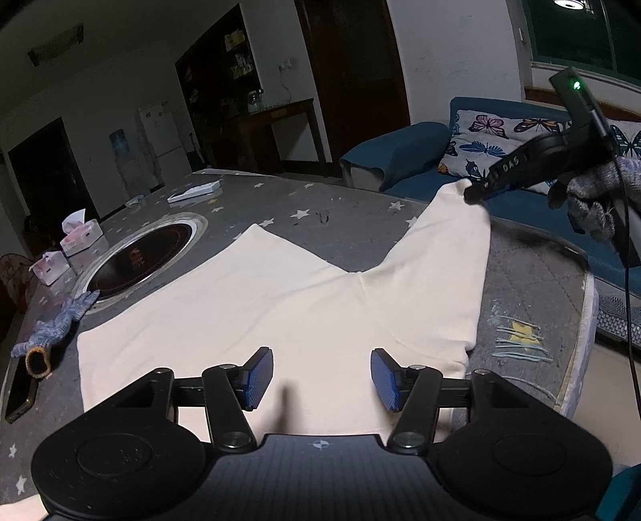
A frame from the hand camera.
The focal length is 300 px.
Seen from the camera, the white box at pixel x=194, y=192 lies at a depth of 67.3 cm.
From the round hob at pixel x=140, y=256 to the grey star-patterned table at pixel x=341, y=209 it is 37.1 cm.
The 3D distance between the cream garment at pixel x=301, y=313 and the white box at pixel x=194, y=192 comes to 58.0 cm.
